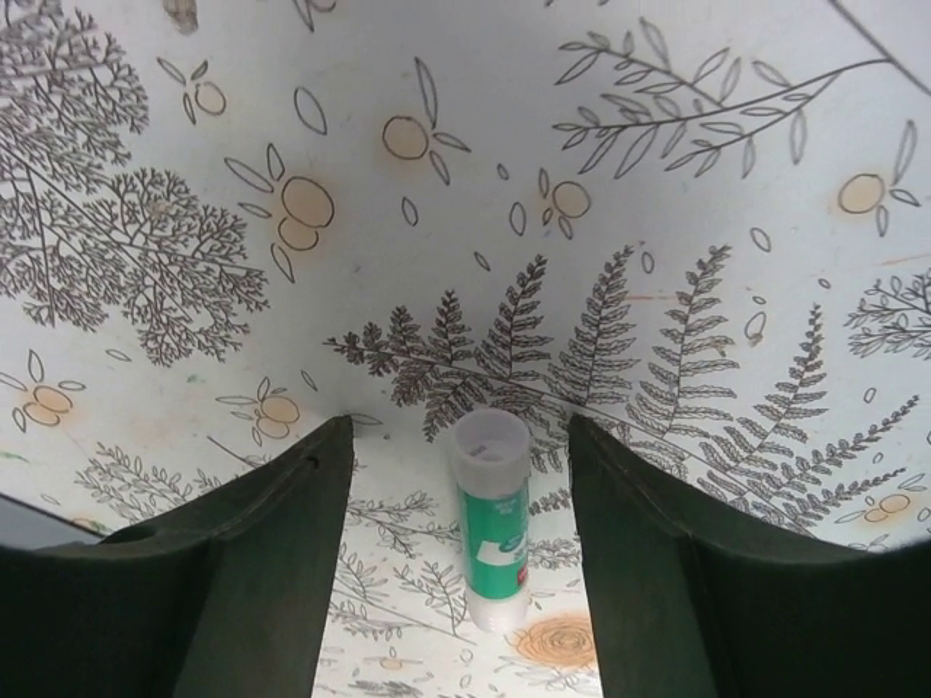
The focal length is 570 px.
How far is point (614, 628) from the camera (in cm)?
10.4
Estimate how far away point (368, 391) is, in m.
0.145
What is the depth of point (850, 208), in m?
0.111
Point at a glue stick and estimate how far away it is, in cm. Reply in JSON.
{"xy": [489, 436], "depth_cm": 14.8}
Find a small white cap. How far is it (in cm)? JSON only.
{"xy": [502, 617], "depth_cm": 18.9}
